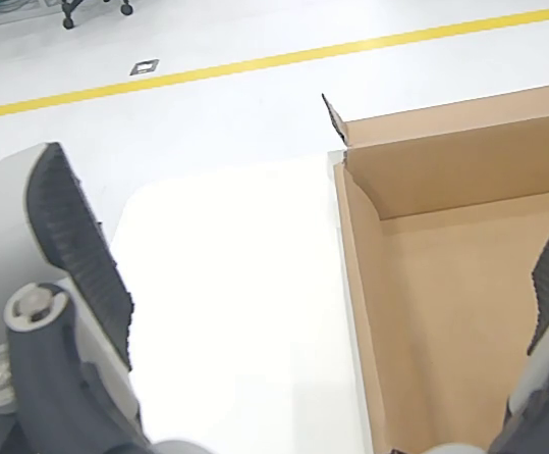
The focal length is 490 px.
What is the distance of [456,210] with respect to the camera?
38.9 centimetres

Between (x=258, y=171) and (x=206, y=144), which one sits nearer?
(x=258, y=171)

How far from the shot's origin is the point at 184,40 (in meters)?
2.391

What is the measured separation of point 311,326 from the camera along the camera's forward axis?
36.5 cm

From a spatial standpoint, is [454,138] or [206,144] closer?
[454,138]

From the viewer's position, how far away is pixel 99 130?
6.543ft

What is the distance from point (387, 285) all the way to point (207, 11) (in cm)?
259.3

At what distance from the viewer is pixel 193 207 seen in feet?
1.557

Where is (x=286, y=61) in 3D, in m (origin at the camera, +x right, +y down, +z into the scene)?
(0.051, -0.711, 2.049)

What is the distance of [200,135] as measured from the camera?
1.817 m

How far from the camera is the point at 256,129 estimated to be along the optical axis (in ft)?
5.806

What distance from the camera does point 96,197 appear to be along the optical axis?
170.7 cm

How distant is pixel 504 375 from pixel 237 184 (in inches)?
11.49

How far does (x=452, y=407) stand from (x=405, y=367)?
38mm

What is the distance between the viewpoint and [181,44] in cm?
236.5

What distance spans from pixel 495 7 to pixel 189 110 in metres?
1.417

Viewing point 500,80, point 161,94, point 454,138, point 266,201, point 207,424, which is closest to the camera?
point 207,424

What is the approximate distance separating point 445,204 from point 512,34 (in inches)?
72.42

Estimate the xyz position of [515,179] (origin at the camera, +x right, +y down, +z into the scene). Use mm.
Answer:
(195, -38, 376)

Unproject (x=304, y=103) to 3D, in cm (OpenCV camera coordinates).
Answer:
(11.2, -46.8, 182.0)

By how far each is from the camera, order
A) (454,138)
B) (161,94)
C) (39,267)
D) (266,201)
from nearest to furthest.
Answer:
(39,267) < (454,138) < (266,201) < (161,94)

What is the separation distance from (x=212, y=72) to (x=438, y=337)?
197.9 cm

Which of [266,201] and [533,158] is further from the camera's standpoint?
[266,201]
